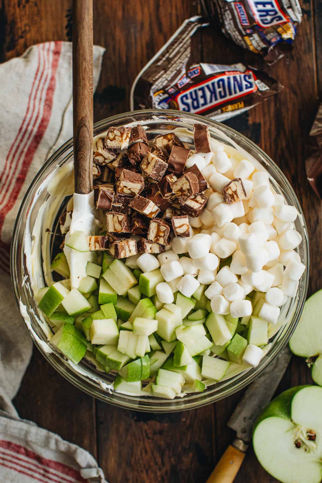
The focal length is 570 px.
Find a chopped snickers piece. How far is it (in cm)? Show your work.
Location: (186, 187)
Opposite edges: (178, 199), (194, 174)
Size in the image = √((194 − 178)² + (199 − 174)²) = 30 px
Real size ≈ 2.0 cm
Distance from the camera = focal length × real size / size in the image = 570 × 2.0 / 30 = 38.0 cm
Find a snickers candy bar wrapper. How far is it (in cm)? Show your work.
Location: (198, 81)
Opposite edges: (139, 74), (281, 90)
Size in the image = √((281 − 139)² + (90 − 74)²) = 143 px
Real size ≈ 11.4 cm
Distance from the camera = focal length × real size / size in the image = 570 × 11.4 / 143 = 45.4 cm
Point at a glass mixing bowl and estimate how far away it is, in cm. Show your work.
Location: (42, 247)
Opposite edges: (18, 216), (293, 327)
Size in the image = √((293 − 18)² + (327 − 216)²) = 297 px
Real size ≈ 21.9 cm
Distance from the camera = focal length × real size / size in the image = 570 × 21.9 / 297 = 42.0 cm
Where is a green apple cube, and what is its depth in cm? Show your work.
Location: (53, 298)
Opposite edges: (42, 311), (64, 287)
Size in the image = √((64 − 42)² + (311 − 287)²) = 33 px
Real size ≈ 2.2 cm
Distance from the camera = focal length × real size / size in the image = 570 × 2.2 / 33 = 38.0 cm
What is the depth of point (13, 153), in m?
0.457
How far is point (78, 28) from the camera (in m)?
0.368
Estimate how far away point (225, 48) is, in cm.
47.0
